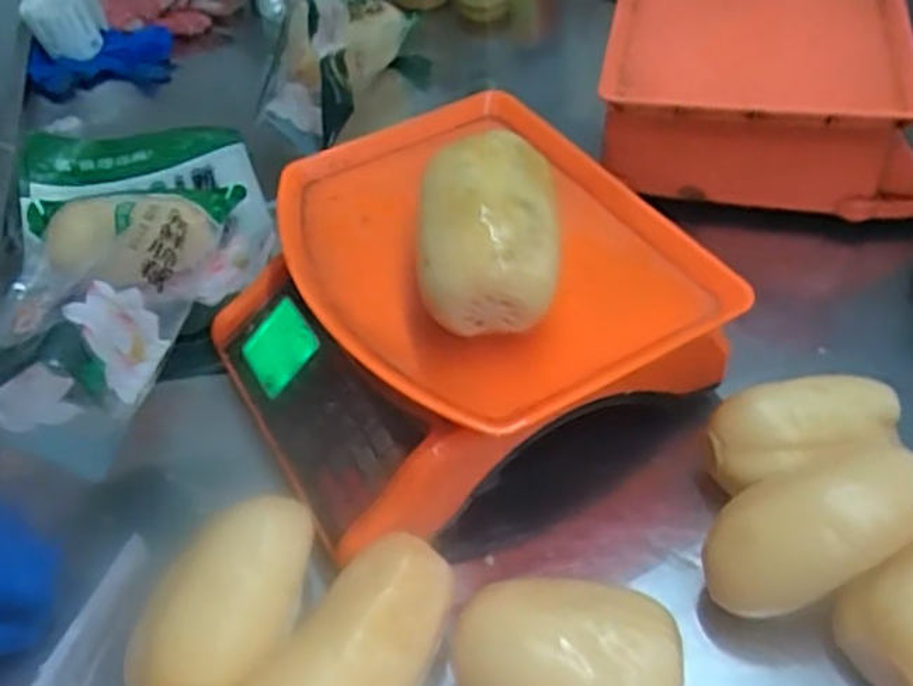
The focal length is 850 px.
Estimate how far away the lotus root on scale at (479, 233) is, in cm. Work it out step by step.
Edges: (488, 129), (488, 334)
Real size: about 12.4 cm
Size in pixels = 334 - 129 = 205 px
Depth = focal length * real size / size in pixels = 850 * 12.4 / 205 = 51.4 cm
